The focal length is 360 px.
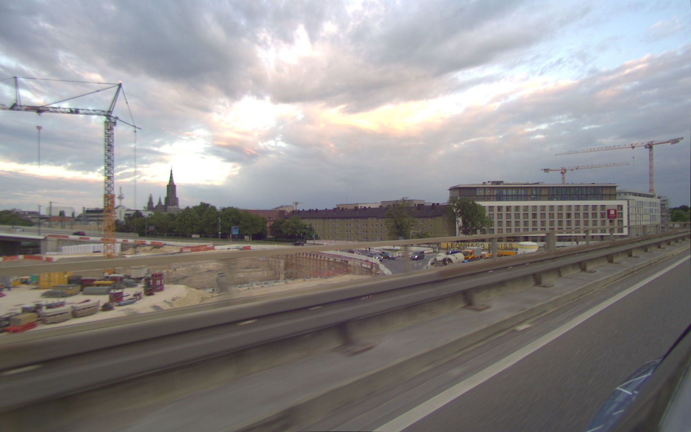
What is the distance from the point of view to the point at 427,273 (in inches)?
2474

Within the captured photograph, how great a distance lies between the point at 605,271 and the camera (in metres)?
8.19

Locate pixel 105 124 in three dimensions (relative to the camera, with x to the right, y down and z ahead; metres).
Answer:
(-41.73, -14.97, 63.40)

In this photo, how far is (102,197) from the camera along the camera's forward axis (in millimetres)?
62848

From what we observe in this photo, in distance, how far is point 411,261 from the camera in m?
78.8

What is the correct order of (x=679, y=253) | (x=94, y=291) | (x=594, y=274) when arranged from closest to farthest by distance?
(x=594, y=274) → (x=679, y=253) → (x=94, y=291)

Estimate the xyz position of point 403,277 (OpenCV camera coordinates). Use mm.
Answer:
(10243, 10291, 58763)

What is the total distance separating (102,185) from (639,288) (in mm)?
74158

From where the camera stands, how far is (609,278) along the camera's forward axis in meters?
7.64

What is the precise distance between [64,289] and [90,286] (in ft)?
12.7

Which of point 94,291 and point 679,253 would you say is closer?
point 679,253

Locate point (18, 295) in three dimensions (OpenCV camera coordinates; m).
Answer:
(-39.28, 9.82, 43.58)

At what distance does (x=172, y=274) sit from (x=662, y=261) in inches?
3293

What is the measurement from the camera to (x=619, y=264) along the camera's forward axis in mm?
9401

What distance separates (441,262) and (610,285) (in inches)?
2802

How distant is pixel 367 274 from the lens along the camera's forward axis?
67.5 meters

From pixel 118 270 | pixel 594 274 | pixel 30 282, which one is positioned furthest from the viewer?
pixel 118 270

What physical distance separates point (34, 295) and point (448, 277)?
5572 centimetres

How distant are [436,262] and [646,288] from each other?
68.4 m

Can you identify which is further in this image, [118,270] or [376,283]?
[118,270]

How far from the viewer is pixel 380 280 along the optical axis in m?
62.5

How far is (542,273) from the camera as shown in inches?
267

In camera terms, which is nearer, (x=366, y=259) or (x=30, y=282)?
(x=30, y=282)
